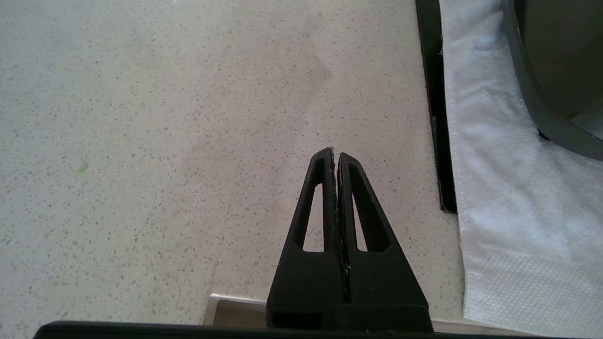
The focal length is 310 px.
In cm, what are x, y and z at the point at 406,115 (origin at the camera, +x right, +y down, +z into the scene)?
(12.4, -6.9, 36.1)

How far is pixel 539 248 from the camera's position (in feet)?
0.925

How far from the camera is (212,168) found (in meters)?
0.314

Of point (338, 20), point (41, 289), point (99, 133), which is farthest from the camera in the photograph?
point (338, 20)

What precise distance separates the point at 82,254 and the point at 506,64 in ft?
1.686

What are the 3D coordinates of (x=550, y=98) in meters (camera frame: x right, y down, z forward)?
(0.242, -0.074, 0.295)

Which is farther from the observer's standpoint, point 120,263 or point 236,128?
point 236,128

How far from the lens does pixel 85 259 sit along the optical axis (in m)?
0.269

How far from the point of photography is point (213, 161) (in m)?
0.318

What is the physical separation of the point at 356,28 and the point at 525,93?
235mm

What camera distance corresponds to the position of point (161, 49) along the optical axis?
1.296 feet

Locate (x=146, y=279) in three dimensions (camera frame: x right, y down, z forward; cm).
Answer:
(-13.5, 9.2, 26.4)

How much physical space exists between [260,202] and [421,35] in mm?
333

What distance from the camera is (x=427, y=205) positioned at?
30.6cm

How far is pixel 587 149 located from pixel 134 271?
0.429 meters

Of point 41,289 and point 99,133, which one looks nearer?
point 41,289

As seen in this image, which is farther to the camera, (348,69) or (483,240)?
(348,69)

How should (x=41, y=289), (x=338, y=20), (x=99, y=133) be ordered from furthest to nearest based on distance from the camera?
(x=338, y=20) → (x=99, y=133) → (x=41, y=289)

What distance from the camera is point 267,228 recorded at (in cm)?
28.8

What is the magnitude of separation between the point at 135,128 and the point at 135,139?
15 millimetres

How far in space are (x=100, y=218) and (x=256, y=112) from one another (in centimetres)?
19.0

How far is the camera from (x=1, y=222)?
28.2cm

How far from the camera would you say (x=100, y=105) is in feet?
1.142
